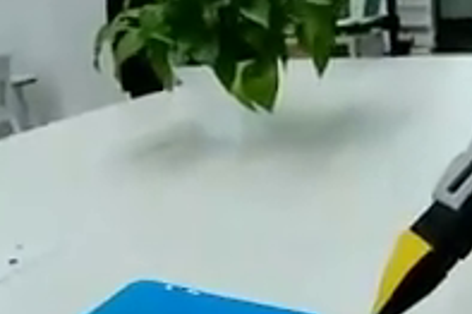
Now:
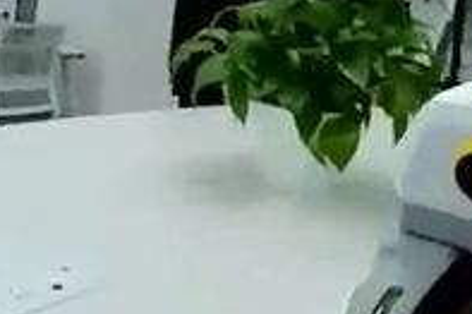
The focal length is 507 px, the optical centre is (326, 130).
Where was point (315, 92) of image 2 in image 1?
[225, 41]
